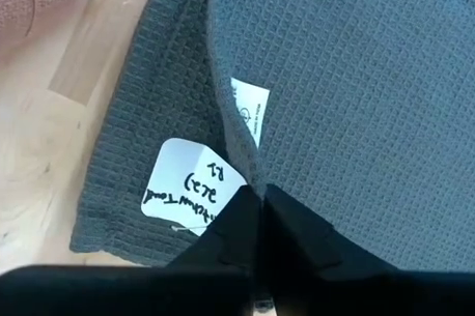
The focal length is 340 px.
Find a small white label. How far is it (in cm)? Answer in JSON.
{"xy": [195, 182], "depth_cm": 13.6}
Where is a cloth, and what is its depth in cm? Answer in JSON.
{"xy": [391, 42], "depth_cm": 14.8}
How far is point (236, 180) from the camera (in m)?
0.14
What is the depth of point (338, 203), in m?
0.16
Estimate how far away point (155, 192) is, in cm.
13.4
